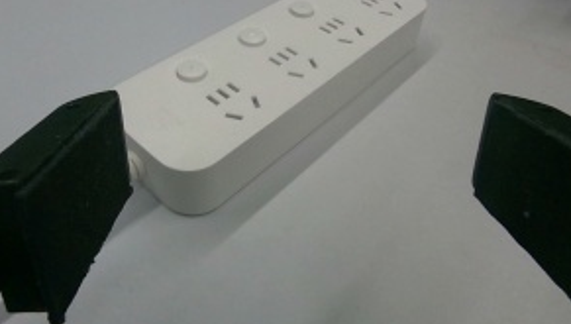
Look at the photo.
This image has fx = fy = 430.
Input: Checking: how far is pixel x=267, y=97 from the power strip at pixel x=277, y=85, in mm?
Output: 10 mm
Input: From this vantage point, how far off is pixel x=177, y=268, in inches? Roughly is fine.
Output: 7 in
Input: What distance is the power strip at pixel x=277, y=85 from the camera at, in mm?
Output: 202 mm
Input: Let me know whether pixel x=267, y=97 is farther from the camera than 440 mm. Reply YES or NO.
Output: NO
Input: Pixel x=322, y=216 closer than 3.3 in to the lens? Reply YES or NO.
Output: NO
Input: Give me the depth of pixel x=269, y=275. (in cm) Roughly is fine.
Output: 17 cm
